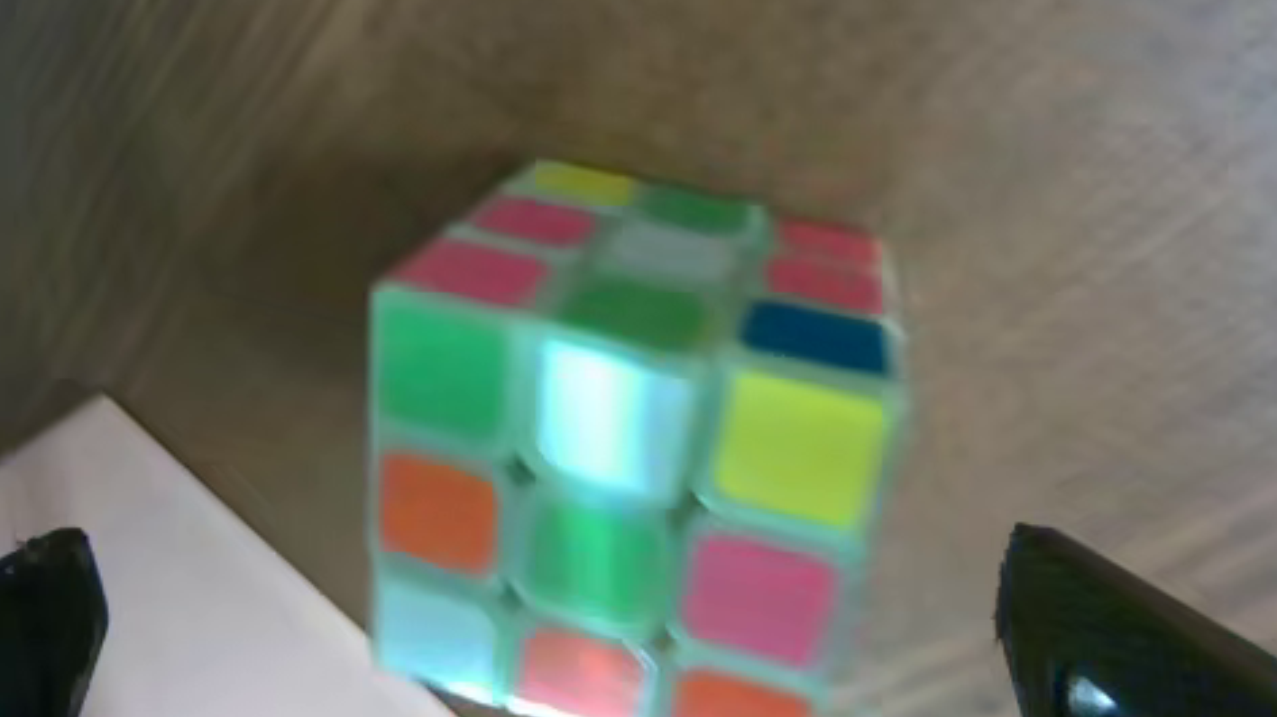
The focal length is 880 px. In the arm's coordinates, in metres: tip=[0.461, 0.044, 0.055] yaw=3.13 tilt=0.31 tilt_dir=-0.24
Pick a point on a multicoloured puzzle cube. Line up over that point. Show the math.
Multicoloured puzzle cube: at (639, 390)
Where the gripper would land: (545, 537)
Gap right in the picture ≈ 0.010 m
Gap up in the picture ≈ 0.021 m
Picture right, in the arm's axes = (cos(yaw), sin(yaw)) = (cos(3.13), sin(3.13)) = (-1.000, 0.012)
Picture up, in the arm's axes = (-sin(yaw), cos(yaw)) = (-0.012, -1.000)
Move = gap right · picture right + gap up · picture up = 0.010 · (-1.000, 0.012) + 0.021 · (-0.012, -1.000) = (-0.010, -0.021) m
New position = tip + move = (0.461, 0.044) + (-0.010, -0.021) = (0.451, 0.023) m
Length of the move = √((-0.010)² + (-0.021)²) = 0.023 m
Lined up to begin with (within 0.02 m)? 0.023 ≥ 0.02, so no
